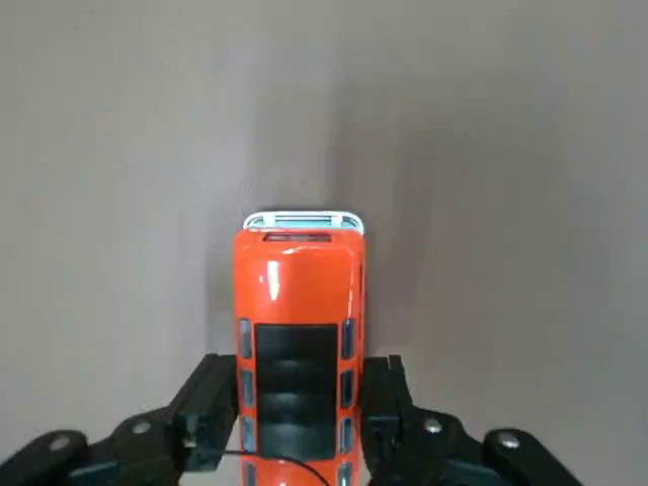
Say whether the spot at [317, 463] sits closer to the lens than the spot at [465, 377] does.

yep

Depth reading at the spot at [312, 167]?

16.5 cm

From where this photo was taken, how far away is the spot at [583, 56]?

15.7 cm

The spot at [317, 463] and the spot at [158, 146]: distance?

13.8 cm

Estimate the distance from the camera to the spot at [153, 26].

15.5 cm

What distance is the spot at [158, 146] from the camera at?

16.4 cm

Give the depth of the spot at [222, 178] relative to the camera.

16.6 cm

